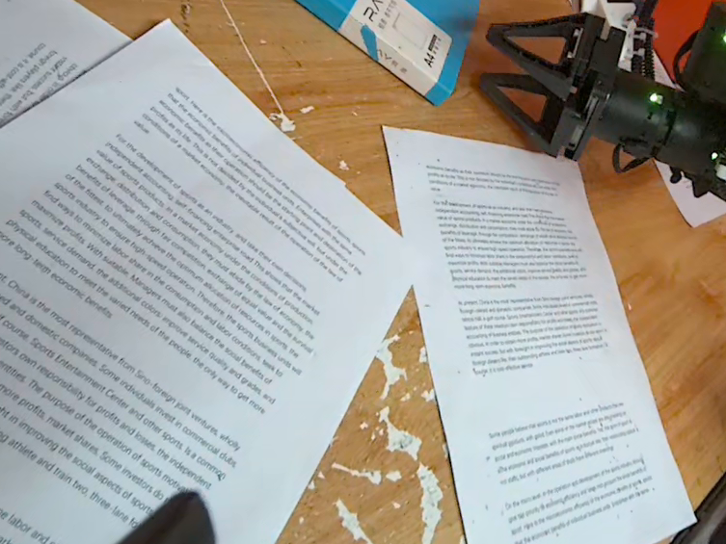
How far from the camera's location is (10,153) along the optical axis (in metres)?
0.35

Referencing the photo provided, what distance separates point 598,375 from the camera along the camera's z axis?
489 millimetres

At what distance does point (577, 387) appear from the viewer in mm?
475

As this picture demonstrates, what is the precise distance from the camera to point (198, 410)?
0.35 metres

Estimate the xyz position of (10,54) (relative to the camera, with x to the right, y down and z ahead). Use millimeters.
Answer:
(-172, -106, 367)

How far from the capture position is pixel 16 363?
1.061 feet

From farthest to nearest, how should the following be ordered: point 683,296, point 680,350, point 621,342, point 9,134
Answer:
point 683,296, point 680,350, point 621,342, point 9,134

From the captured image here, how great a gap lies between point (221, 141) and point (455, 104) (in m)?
0.20

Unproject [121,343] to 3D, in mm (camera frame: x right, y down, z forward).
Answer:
(-104, 26, 344)

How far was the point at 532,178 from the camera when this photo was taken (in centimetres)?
53.9

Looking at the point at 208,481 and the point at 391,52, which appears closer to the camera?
the point at 208,481

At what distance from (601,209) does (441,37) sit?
0.21 m

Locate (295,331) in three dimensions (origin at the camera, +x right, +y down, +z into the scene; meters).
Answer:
(-0.032, 0.028, 0.385)

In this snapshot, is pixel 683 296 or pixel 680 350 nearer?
pixel 680 350

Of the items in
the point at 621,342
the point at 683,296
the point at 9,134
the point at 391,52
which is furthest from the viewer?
the point at 683,296

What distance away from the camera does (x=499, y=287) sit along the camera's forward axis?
0.47 meters

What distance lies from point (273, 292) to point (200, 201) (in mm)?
61

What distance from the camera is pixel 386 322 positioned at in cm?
41.5

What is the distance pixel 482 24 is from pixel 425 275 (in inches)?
10.68

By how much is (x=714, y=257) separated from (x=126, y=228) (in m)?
0.57

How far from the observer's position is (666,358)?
0.54 m

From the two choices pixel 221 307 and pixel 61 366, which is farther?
pixel 221 307

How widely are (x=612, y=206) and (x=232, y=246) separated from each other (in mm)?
365
